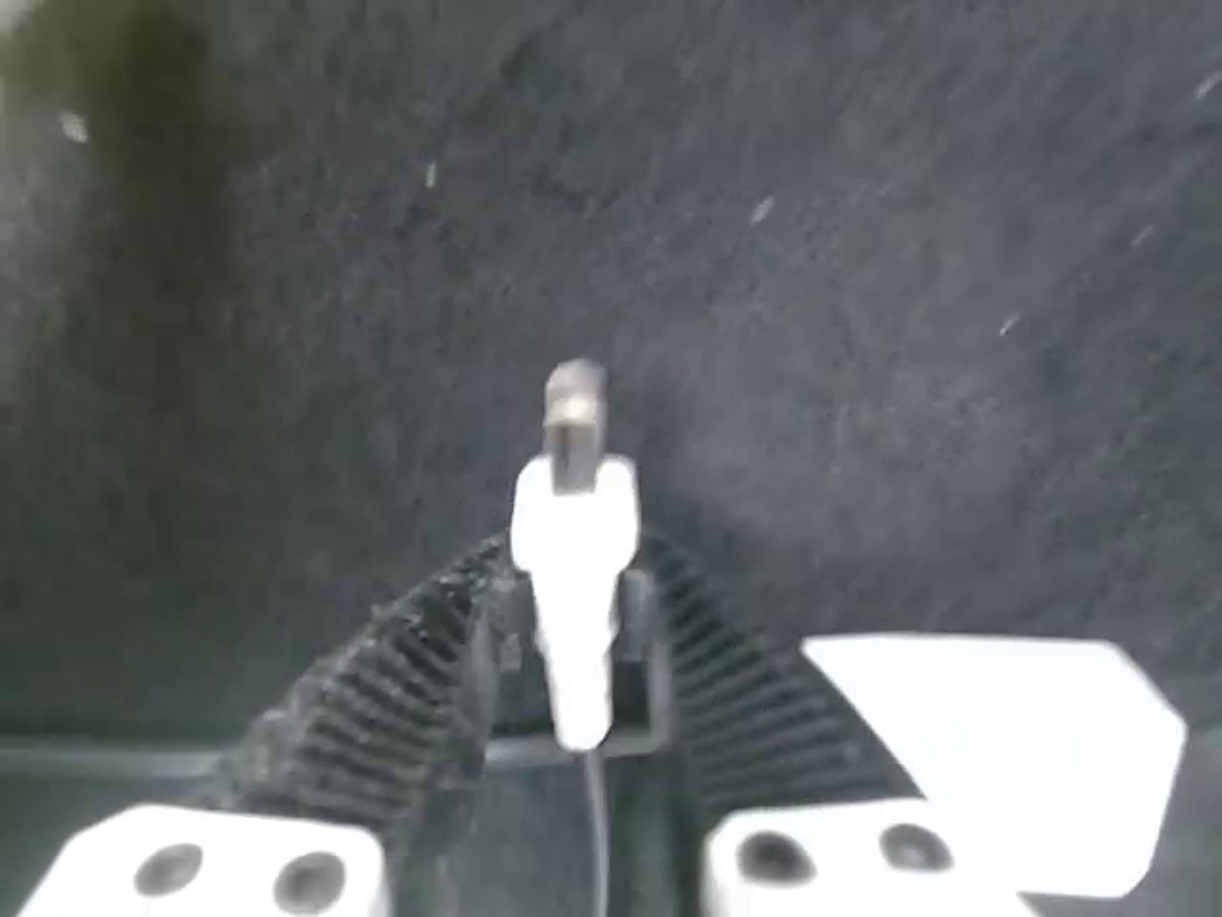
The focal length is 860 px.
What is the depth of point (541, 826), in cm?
14.4
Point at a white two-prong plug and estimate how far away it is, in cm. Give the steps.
Location: (569, 518)
Endpoints: (510, 547), (631, 562)
Size in the image = √((631 − 510)² + (562 − 547)²) = 122 px
Physical size ≈ 1.7 cm
Depth = focal length × physical size / size in the image = 860 × 1.7 / 122 = 12.0 cm
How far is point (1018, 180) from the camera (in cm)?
10.9
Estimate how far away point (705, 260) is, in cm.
11.3
